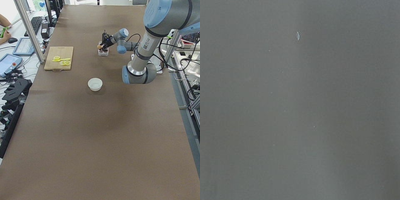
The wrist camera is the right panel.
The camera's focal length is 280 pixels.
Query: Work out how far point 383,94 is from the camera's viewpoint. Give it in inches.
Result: 15.2 in
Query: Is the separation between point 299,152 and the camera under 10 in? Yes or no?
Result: No
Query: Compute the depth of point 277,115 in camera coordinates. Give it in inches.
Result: 17.1 in
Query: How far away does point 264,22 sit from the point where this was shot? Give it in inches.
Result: 17.2 in
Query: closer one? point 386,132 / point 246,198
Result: Point 386,132
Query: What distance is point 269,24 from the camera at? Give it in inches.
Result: 17.1 in
